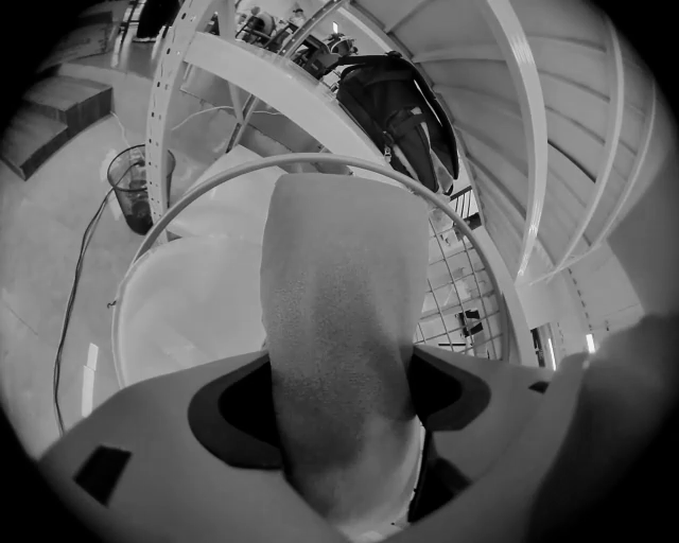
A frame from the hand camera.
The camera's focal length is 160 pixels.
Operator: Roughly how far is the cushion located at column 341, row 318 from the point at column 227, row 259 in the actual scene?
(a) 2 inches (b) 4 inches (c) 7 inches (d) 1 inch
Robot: (c) 7 inches
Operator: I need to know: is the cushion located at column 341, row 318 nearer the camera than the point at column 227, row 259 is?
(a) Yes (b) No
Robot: (a) Yes
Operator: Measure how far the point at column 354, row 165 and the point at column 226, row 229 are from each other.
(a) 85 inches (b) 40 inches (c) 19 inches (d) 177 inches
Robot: (c) 19 inches
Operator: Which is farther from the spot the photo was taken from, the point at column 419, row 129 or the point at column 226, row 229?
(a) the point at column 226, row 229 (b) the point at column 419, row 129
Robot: (a) the point at column 226, row 229
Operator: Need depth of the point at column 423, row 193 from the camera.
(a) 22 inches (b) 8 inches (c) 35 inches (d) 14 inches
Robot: (b) 8 inches
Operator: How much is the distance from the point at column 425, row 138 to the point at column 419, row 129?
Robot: 1 inch.
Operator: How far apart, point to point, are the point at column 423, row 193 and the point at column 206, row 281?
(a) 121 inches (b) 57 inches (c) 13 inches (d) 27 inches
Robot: (c) 13 inches
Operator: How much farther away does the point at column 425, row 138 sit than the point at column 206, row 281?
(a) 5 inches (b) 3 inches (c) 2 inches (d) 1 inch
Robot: (a) 5 inches
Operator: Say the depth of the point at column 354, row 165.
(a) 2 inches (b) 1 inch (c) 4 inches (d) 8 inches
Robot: (d) 8 inches
